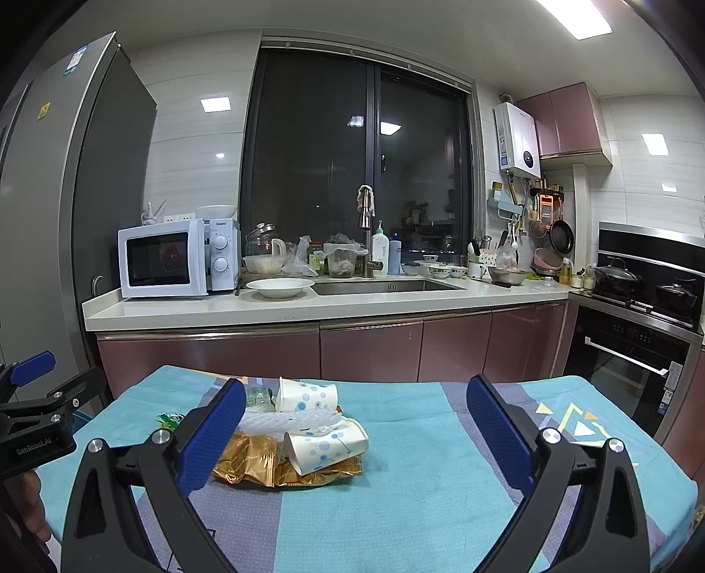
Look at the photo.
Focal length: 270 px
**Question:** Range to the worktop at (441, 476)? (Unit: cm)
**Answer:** 26.6 cm

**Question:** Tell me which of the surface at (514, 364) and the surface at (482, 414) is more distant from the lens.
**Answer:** The surface at (514, 364)

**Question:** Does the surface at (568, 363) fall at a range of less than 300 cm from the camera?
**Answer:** Yep

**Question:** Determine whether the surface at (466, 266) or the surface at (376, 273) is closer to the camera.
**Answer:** The surface at (376, 273)

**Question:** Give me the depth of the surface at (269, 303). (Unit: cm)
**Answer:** 75.5 cm

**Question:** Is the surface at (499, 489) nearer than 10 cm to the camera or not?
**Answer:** Nope

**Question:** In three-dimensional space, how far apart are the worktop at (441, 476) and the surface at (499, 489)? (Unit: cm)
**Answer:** 7.7 cm

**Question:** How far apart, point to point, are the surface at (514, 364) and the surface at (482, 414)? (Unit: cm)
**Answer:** 128.1 cm

